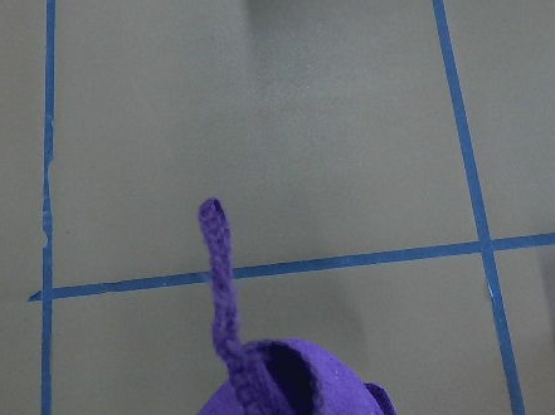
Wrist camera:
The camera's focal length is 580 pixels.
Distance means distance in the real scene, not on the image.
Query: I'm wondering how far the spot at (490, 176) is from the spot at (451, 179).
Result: 3.4 cm
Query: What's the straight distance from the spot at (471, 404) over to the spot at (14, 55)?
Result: 55.9 cm
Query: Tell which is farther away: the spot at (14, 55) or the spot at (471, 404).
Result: the spot at (14, 55)
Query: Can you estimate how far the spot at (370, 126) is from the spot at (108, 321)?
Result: 30.5 cm
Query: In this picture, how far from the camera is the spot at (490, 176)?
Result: 53.5 cm
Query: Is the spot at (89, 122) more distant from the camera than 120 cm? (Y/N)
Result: N
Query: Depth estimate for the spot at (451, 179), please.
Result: 53.8 cm
